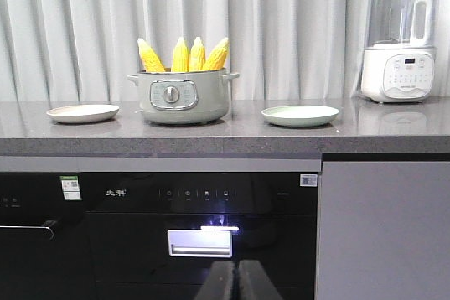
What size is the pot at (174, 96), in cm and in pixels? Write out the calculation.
Physical size ≈ 23.0 cm
Opposite edges: (139, 98), (228, 95)
Size in the image = √((228 - 139)² + (98 - 95)²) = 89 px
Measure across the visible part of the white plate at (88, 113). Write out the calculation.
Physical size ≈ 18.6 cm
Opposite edges: (47, 113), (115, 113)
Size in the image = 115 - 47 = 68 px
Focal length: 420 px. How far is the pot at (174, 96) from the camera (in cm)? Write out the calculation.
Depth = focal length × physical size / size in the image = 420 × 23.0 / 89 = 108.5 cm
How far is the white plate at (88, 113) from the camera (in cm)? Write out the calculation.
Depth = focal length × physical size / size in the image = 420 × 18.6 / 68 = 114.9 cm
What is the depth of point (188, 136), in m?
0.965
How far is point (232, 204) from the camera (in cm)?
102.0
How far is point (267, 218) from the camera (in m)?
1.023
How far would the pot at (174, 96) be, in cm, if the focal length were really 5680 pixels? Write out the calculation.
Depth = focal length × physical size / size in the image = 5680 × 23.0 / 89 = 1467.9 cm
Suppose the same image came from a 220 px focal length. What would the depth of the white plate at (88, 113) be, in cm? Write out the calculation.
Depth = focal length × physical size / size in the image = 220 × 18.6 / 68 = 60.2 cm
